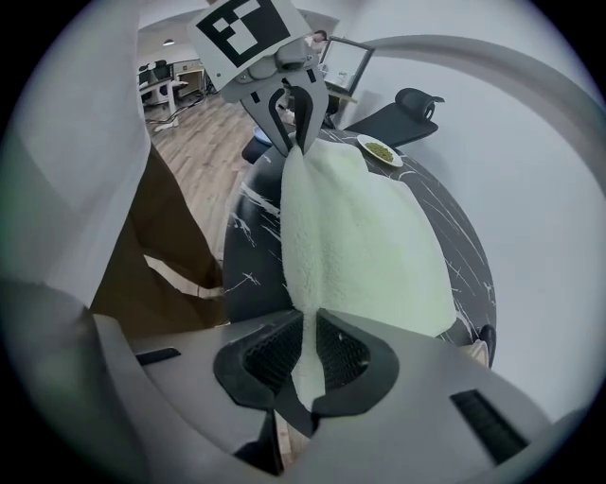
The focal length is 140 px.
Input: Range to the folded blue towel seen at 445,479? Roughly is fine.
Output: I can't answer that: there isn't a folded blue towel in the photo.
